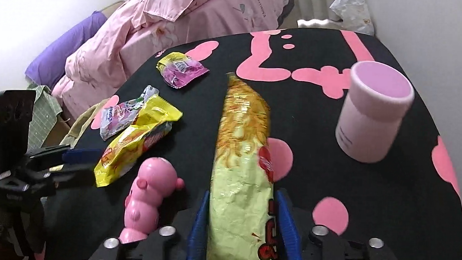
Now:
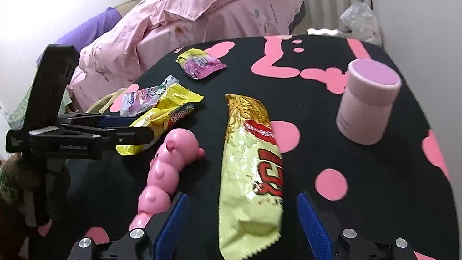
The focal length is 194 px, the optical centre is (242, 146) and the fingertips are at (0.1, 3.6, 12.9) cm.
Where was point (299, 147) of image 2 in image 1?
[292, 172]
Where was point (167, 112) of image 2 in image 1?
[145, 131]
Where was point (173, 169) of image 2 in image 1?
[149, 207]
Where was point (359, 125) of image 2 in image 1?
[363, 143]
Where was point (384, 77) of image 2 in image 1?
[393, 87]
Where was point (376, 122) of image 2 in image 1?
[383, 139]
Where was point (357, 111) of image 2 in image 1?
[361, 128]
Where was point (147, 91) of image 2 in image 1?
[125, 105]
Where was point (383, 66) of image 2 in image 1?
[389, 70]
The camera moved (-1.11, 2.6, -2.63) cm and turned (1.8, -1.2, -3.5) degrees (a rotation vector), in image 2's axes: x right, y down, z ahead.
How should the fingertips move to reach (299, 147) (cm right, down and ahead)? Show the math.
Same point in image 1: (292, 172)
Lens distortion: small
Corrected for the turn = (292, 172) rotated by (-1.8, 1.2, 3.5) degrees = (295, 182)
Parallax in y = 182 − 147 = 35 px
Pixels from centre = 182 − 146 = 36 px
Depth = (focal length × move down − pixels from centre × move ahead) / parallax = (194 × 2.6 − 36 × (-2.63)) / 35 = (504.4 − (-94.68)) / 35 = 599.08 / 35 = 17.1 cm
Right of the camera = (x − centre x) × depth / focal length = (299 − 242) × 17.1 / 194 = 5.0 cm
Down from the camera = (y − centre y) × depth / focal length = (147 − 146) × 17.1 / 194 = 0.1 cm
From the fingertips = (right, down, depth) − fingertips = (5.0, 0.1, 17.1) − (0.1, 3.6, 12.9) = (4.9, -3.5, 4.2) cm
Between the fingers? no
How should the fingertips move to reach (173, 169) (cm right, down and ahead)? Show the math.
Same point in image 1: (149, 207)
Lens distortion: too large to triangulate
Depth by eye ≈ 15.3 cm
Right of the camera ≈ -5.8 cm
Down from the camera ≈ 1.9 cm
From the fingertips = (right, down, depth) − fingertips = (-5.8, 1.9, 15.3) − (0.1, 3.6, 12.9) = (-5.9, -1.7, 2.4) cm
Between the fingers? no
